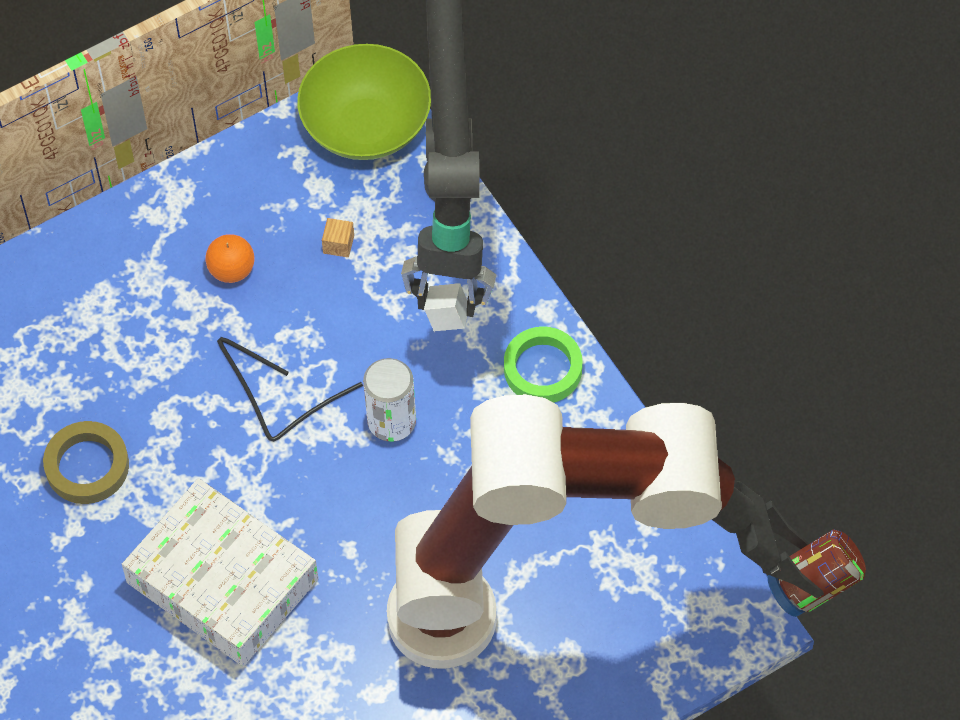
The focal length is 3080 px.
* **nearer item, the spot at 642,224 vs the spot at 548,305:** The spot at 548,305.
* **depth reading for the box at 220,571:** 3.99 m.
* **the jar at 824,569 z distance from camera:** 3.88 m.
